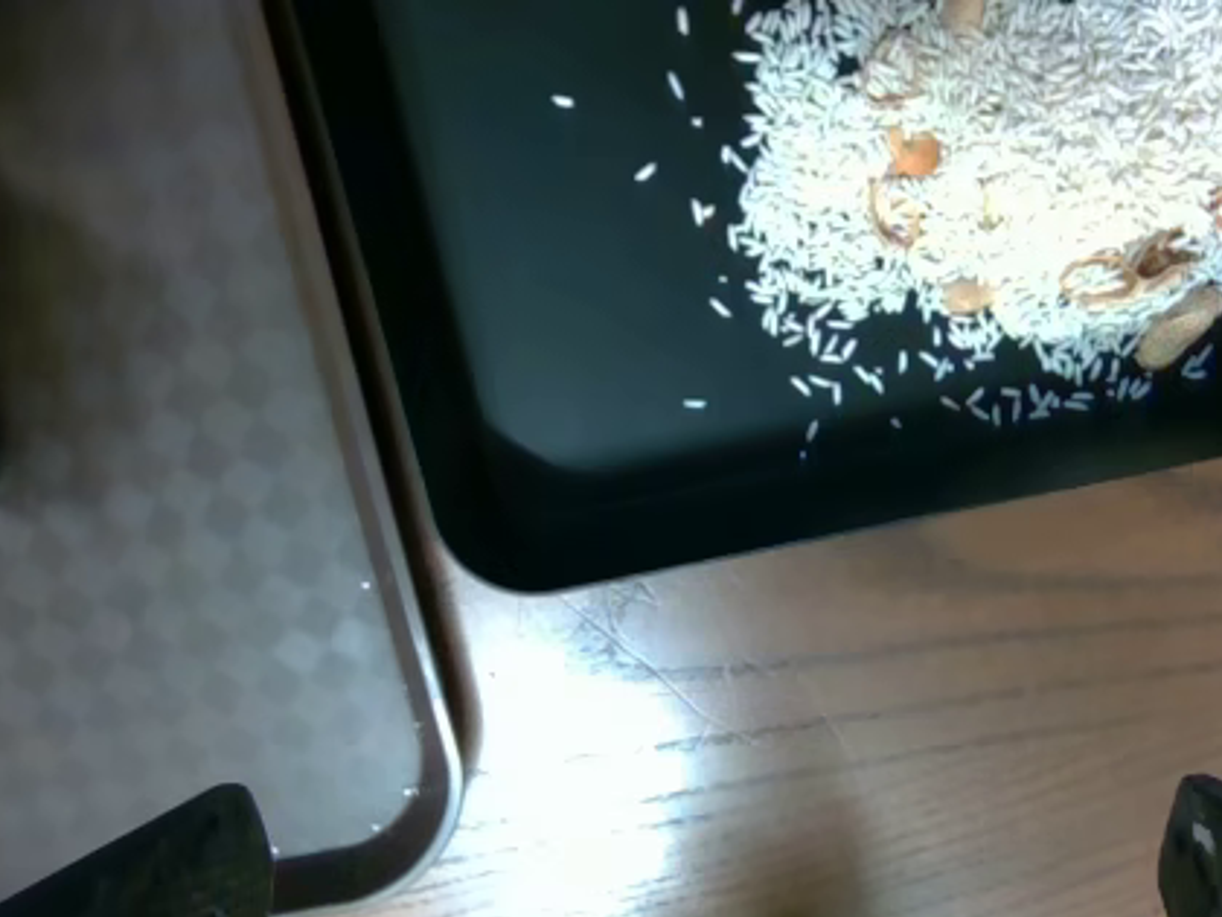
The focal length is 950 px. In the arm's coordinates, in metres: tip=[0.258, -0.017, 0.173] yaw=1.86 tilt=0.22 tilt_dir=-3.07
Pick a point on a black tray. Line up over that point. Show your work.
Black tray: pixel (539, 263)
Going straight down, the gripper lands at: (668, 508)
Error right in the picture: about -0.035 m
Error up in the picture: about 0.068 m
Picture right, in the arm's axes = (cos(yaw), sin(yaw)) = (cos(1.86), sin(1.86)) = (-0.285, 0.958)
Picture up, in the arm's axes = (-sin(yaw), cos(yaw)) = (-0.958, -0.285)
Move = error right * picture right + error up * picture up = -0.035 * (-0.285, 0.958) + 0.068 * (-0.958, -0.285) = (-0.055, -0.053) m
Goal = tip + move = (0.258, -0.017) + (-0.055, -0.053) = (0.203, -0.070) m
Distance to move = sqrt((-0.055)^2 + (-0.053)^2) = 0.076 m
Lined up before the move (within 0.02 m)? 0.076 >= 0.02, so no
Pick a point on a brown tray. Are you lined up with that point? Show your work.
Brown tray: pixel (164, 644)
Going straight down, the gripper lands at: (668, 508)
Error right in the picture: about -0.150 m
Error up in the picture: about -0.042 m
Picture right, in the arm's axes = (cos(yaw), sin(yaw)) = (cos(1.86), sin(1.86)) = (-0.285, 0.958)
Picture up, in the arm's axes = (-sin(yaw), cos(yaw)) = (-0.958, -0.285)
Move = error right * picture right + error up * picture up = -0.150 * (-0.285, 0.958) + (-0.042) * (-0.958, -0.285) = (0.083, -0.132) m
Goal = tip + move = (0.258, -0.017) + (0.083, -0.132) = (0.341, -0.149) m
Distance to move = sqrt(0.083^2 + (-0.132)^2) = 0.156 m
Lined up (within 0.02 m)? 0.156 >= 0.02, so no
